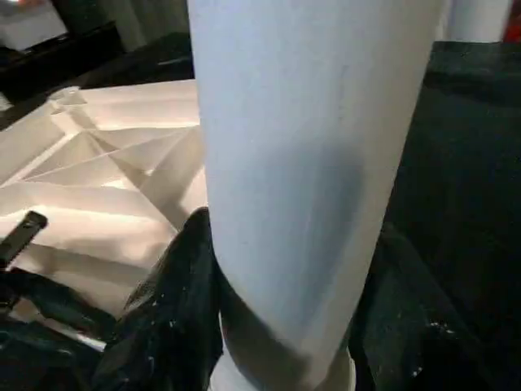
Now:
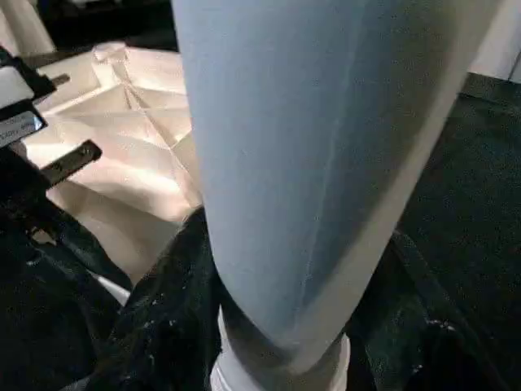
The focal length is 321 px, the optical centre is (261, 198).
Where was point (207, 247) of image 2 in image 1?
on the gripper
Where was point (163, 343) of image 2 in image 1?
on the gripper
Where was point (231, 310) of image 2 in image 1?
on the gripper
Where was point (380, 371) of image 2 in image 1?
on the gripper
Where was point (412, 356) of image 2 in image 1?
on the gripper
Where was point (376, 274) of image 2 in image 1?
on the gripper
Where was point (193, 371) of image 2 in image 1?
on the gripper
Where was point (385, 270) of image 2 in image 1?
on the gripper
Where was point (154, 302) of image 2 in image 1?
on the gripper
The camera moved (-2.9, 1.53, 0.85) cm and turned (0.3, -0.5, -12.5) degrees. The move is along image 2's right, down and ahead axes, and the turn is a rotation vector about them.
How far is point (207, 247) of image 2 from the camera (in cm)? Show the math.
Match in image 1: it moves with the camera, so can't triangulate
Depth ≈ 7.5 cm
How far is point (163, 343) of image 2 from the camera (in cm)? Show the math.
Match in image 1: it moves with the camera, so can't triangulate
Depth ≈ 5.4 cm
